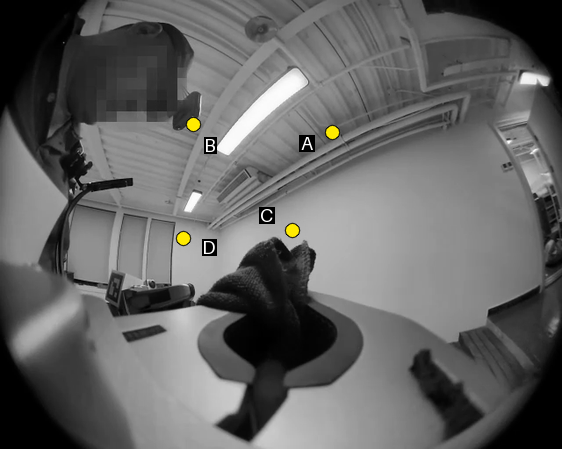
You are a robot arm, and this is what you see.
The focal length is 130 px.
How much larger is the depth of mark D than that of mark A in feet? 6.5 feet.
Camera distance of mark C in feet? 7.5 feet.
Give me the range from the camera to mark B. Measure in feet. 4.2 feet.
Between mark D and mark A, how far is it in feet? 15.2 feet.
